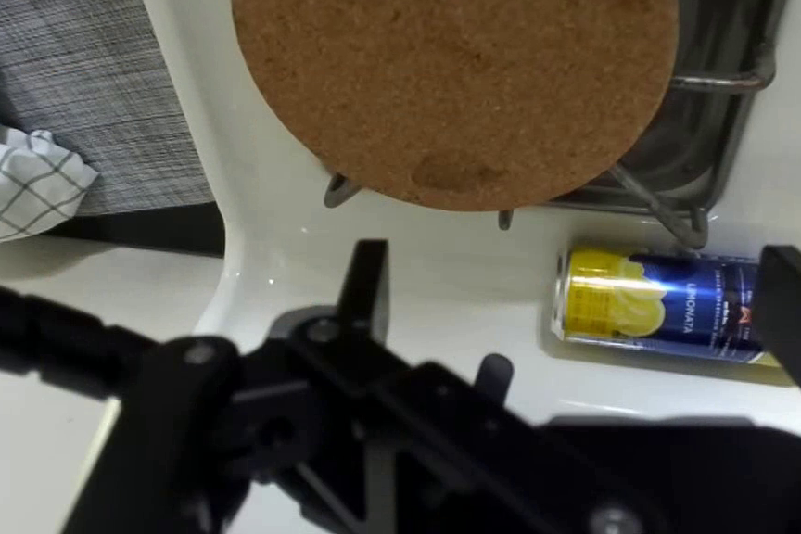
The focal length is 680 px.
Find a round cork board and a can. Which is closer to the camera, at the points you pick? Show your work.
Round cork board: pixel (453, 43), depth ≈ 28.1 cm
Can: pixel (654, 304), depth ≈ 36.9 cm
Comparison: 28.1 < 36.9
Closer: round cork board
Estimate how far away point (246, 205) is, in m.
0.418
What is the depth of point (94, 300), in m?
0.707
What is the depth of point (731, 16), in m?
0.301
